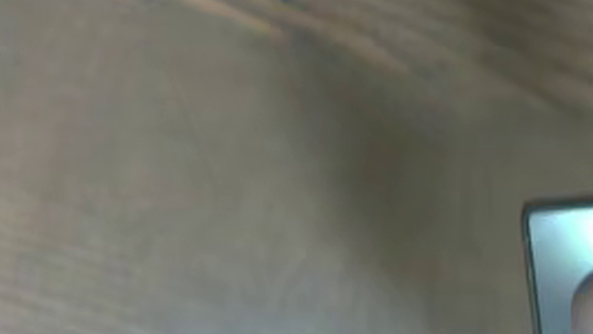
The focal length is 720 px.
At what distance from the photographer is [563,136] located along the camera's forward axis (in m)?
0.334

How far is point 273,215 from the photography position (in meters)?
0.339

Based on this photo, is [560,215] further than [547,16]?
No

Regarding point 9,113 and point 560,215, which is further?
point 9,113

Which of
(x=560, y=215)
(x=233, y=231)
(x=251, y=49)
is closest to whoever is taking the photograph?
(x=560, y=215)

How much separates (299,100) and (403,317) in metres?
0.114

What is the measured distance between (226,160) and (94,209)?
6.2 centimetres

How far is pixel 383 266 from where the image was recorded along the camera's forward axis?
328 mm

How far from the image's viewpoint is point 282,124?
35.0cm

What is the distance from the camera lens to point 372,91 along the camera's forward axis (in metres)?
0.350

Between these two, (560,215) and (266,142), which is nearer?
(560,215)

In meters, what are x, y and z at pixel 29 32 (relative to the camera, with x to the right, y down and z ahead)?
(-0.123, -0.064, 0.374)

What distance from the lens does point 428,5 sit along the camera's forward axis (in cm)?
35.9

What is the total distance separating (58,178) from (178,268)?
6.9 cm

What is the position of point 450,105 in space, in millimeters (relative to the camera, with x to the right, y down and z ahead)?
(75, -30, 344)

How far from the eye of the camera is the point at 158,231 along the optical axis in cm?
34.3

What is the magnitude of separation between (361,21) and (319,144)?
6.7cm

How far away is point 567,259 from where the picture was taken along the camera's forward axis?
0.310m

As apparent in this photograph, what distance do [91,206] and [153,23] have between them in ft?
0.304

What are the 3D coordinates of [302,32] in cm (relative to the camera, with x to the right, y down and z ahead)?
(0.4, -6.7, 36.1)

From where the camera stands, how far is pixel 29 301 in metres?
0.341

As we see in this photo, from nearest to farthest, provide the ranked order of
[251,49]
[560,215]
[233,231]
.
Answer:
1. [560,215]
2. [233,231]
3. [251,49]

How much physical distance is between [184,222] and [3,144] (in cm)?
9.0
